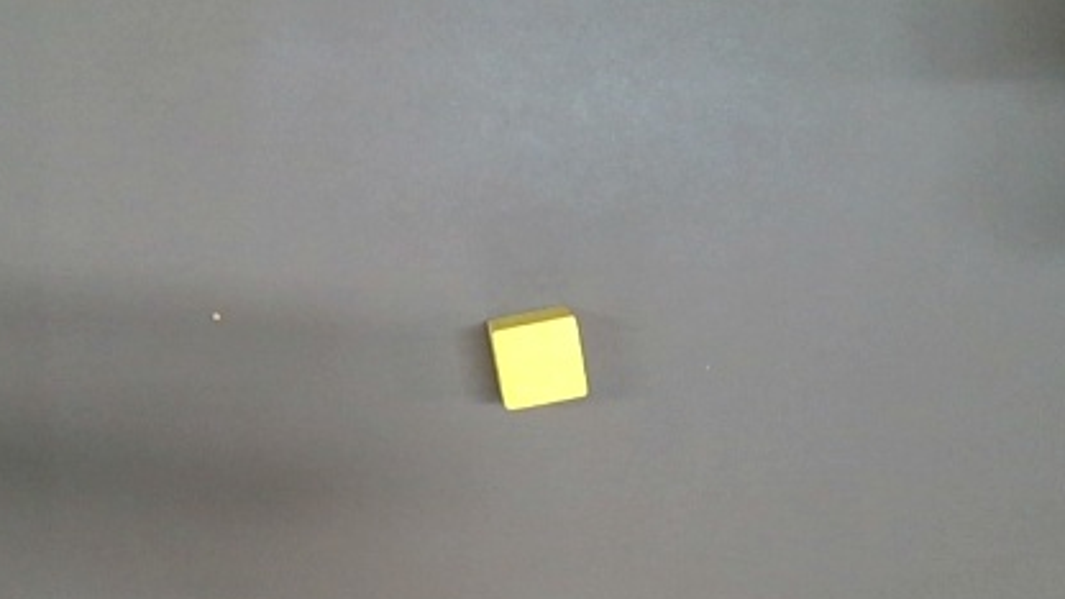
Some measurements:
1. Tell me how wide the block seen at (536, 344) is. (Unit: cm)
5.0cm
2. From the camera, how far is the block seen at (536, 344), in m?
0.575m
